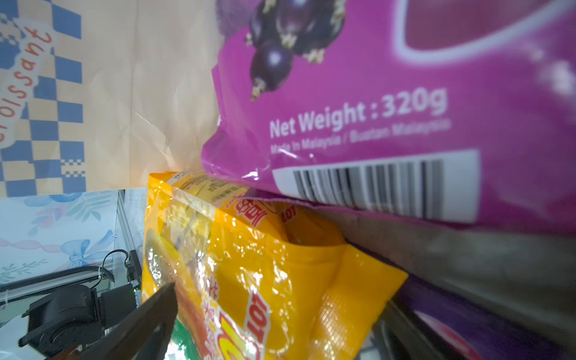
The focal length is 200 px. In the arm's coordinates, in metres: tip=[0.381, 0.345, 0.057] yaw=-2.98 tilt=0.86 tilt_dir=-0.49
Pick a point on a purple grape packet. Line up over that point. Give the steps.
Purple grape packet: pixel (373, 109)
Where the gripper would land: (276, 295)
Offset right in the image ≈ 0.050 m
Offset up in the image ≈ 0.065 m
Image right, in the arm's axes = (cos(yaw), sin(yaw)) = (cos(-2.98), sin(-2.98)) = (-0.987, -0.161)
Image up, in the arm's axes = (-sin(yaw), cos(yaw)) = (0.161, -0.987)
Move = offset right × image right + offset up × image up = 0.050 × (-0.987, -0.161) + 0.065 × (0.161, -0.987) = (-0.039, -0.072) m
Goal = tip + move = (0.381, 0.345) + (-0.039, -0.072) = (0.342, 0.273) m
Length of the move = √((-0.039)² + (-0.072)²) = 0.082 m
Already lined up (within 0.02 m)? 0.082 ≥ 0.02, so no
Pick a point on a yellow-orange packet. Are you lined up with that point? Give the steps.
Yellow-orange packet: pixel (265, 264)
Where the gripper would land: (276, 295)
Offset right in the image ≈ 0.013 m (measured in the arm's xy plane; from this camera angle, the point appears left of the landing spot)
Offset up in the image ≈ 0.022 m
Image right, in the arm's axes = (cos(yaw), sin(yaw)) = (cos(-2.98), sin(-2.98)) = (-0.987, -0.161)
Image up, in the arm's axes = (-sin(yaw), cos(yaw)) = (0.161, -0.987)
Move = offset right × image right + offset up × image up = 0.013 × (-0.987, -0.161) + 0.022 × (0.161, -0.987) = (-0.009, -0.024) m
Goal = tip + move = (0.381, 0.345) + (-0.009, -0.024) = (0.372, 0.321) m
Length of the move = √((-0.009)² + (-0.024)²) = 0.026 m
Lined up (within 0.02 m)? 0.026 ≥ 0.02, so no
